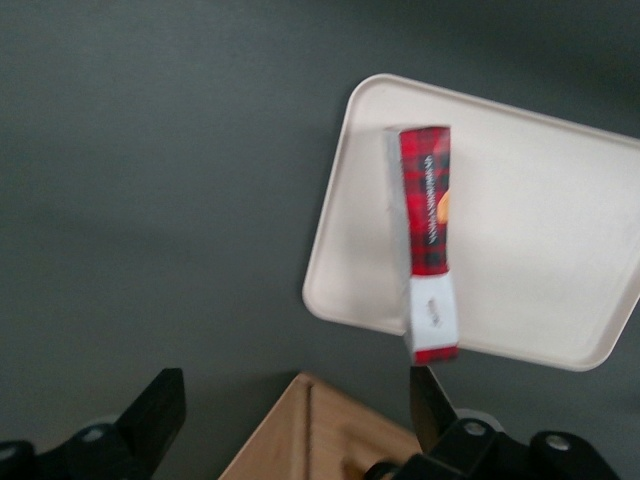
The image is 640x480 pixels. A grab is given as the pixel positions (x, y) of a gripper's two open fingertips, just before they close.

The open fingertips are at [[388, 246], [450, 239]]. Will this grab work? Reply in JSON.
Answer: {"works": true}

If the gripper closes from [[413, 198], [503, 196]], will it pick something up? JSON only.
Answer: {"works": false, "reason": "finger_hits_object"}

